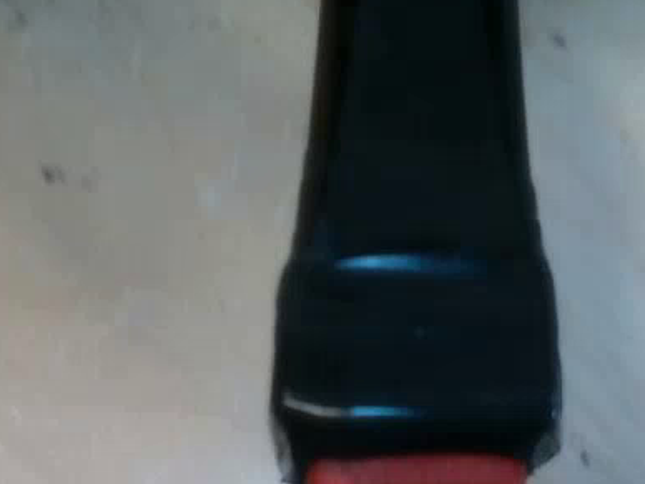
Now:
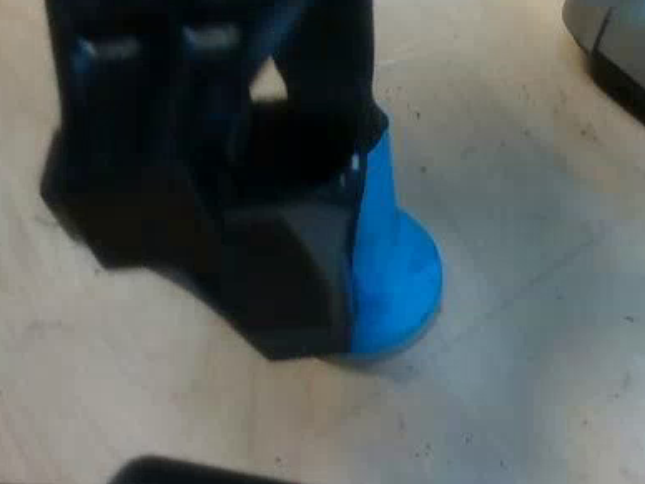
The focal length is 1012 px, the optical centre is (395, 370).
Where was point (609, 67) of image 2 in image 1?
out of view
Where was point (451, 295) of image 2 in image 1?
out of view
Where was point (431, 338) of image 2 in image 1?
out of view
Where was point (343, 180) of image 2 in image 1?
moved
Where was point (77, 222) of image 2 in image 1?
moved
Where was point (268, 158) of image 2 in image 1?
moved
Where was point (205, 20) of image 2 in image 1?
moved
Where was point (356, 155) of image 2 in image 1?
moved
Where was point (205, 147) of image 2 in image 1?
moved
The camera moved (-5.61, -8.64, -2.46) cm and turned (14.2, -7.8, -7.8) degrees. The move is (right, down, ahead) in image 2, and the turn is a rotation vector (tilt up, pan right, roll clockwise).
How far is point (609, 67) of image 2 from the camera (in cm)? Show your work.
In image 1: out of view, so can't triangulate
Estimated depth ≈ 33.2 cm
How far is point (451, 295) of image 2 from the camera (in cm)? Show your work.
In image 1: out of view, so can't triangulate
Estimated depth ≈ 29.6 cm
